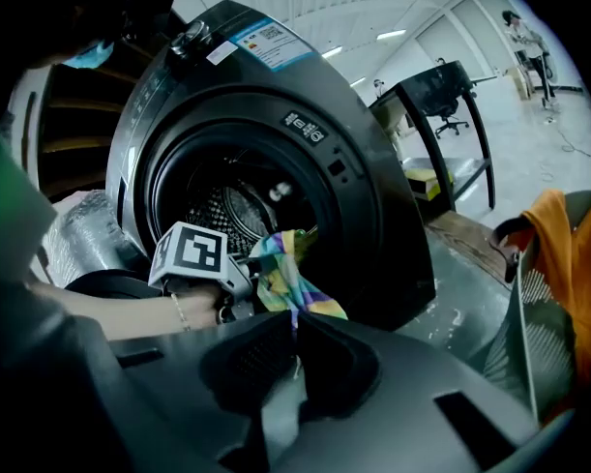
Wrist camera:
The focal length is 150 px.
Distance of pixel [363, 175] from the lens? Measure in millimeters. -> 172
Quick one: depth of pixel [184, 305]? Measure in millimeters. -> 133
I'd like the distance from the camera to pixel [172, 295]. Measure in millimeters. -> 130
